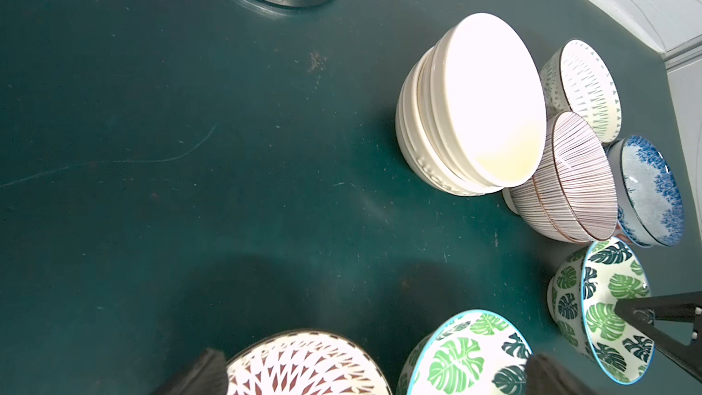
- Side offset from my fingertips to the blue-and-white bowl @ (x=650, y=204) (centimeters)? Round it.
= 32 to the right
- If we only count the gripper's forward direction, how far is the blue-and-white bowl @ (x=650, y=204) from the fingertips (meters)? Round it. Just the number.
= 0.26
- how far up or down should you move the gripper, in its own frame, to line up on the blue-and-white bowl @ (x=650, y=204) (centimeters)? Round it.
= 9 down
